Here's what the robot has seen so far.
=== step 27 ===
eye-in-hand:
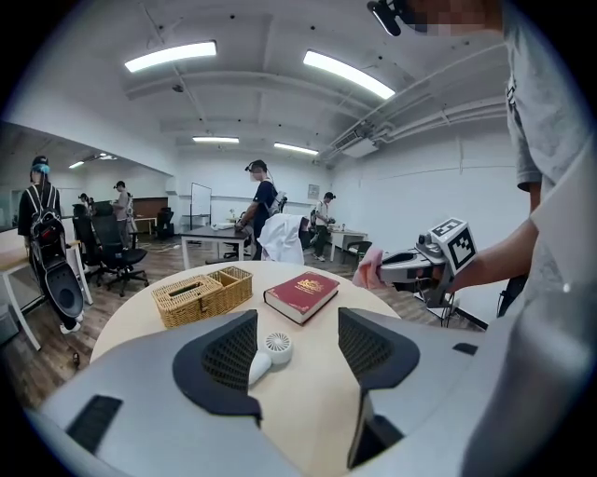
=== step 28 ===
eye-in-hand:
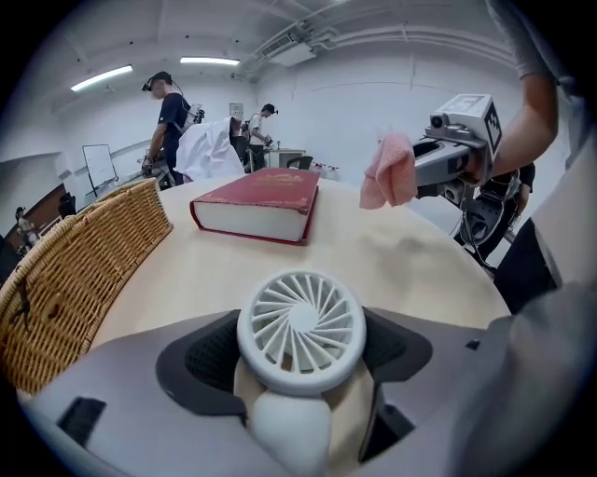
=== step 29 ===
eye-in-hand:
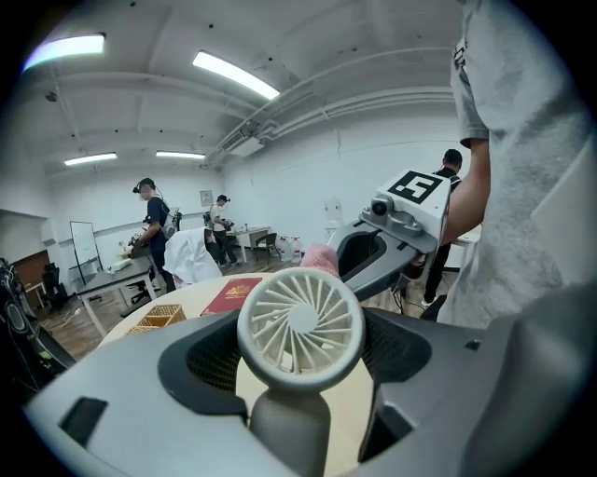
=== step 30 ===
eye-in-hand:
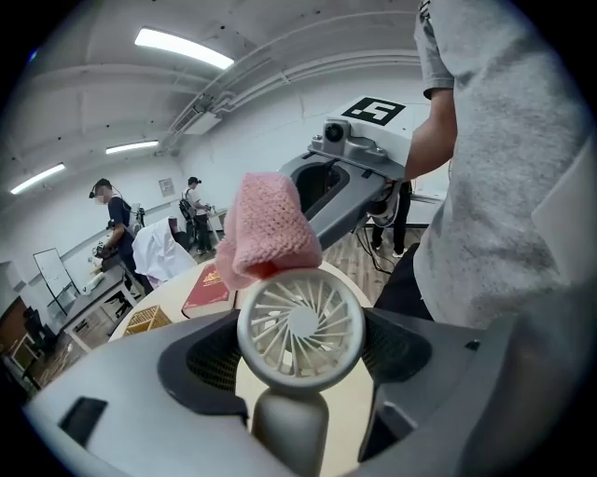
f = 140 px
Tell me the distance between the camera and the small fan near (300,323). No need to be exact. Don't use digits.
Nine centimetres
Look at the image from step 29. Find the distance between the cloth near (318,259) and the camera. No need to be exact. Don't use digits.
Eleven centimetres
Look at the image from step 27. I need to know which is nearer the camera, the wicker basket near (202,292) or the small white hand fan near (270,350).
The small white hand fan
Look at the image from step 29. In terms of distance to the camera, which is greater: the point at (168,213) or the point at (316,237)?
The point at (316,237)
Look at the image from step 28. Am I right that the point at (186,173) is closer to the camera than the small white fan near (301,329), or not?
No
